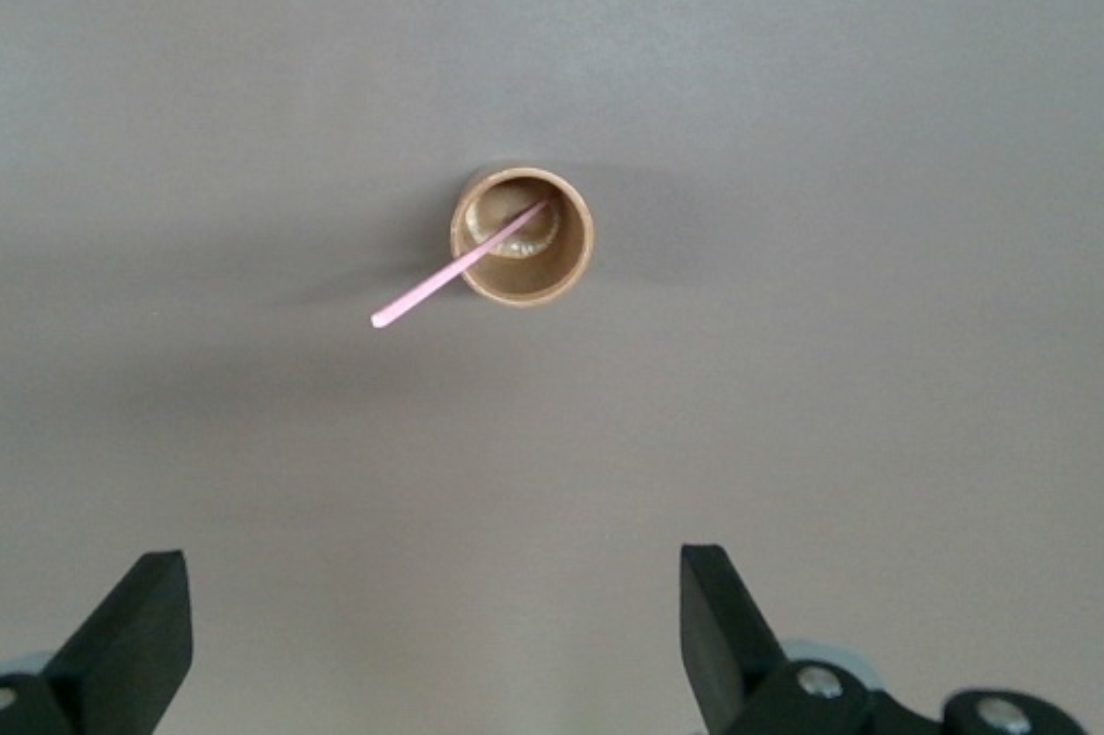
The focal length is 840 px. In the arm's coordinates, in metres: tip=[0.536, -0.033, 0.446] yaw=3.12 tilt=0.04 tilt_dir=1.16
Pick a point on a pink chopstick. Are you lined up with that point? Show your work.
Pink chopstick: at (473, 255)
Spot straight below the gripper: (474, 278)
Error right in the image ≈ 0.000 m
Error up in the image ≈ 0.013 m
Image right, in the arm's axes = (cos(yaw), sin(yaw)) = (cos(3.12), sin(3.12)) = (-1.000, 0.022)
Image up, in the arm's axes = (-sin(yaw), cos(yaw)) = (-0.022, -1.000)
Move = error right × image right + error up × image up = 0.000 × (-1.000, 0.022) + 0.013 × (-0.022, -1.000) = (0.000, -0.013) m
Goal = tip + move = (0.536, -0.033) + (0.000, -0.013) = (0.536, -0.046) m
Distance to move = √(0.000² + (-0.013)²) = 0.013 m
Lined up (within 0.02 m)? 0.013 < 0.02, so yes
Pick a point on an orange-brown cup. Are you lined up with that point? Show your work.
Orange-brown cup: at (540, 264)
Spot straight below the gripper: (474, 278)
Error right in the image ≈ 0.042 m
Error up in the image ≈ -0.004 m
Image right, in the arm's axes = (cos(yaw), sin(yaw)) = (cos(3.12), sin(3.12)) = (-1.000, 0.022)
Image up, in the arm's axes = (-sin(yaw), cos(yaw)) = (-0.022, -1.000)
Move = error right × image right + error up × image up = 0.042 × (-1.000, 0.022) + (-0.004) × (-0.022, -1.000) = (-0.042, 0.005) m
Goal = tip + move = (0.536, -0.033) + (-0.042, 0.005) = (0.494, -0.028) m
Distance to move = √((-0.042)² + 0.005²) = 0.042 m
Lined up (within 0.02 m)? 0.042 ≥ 0.02, so no
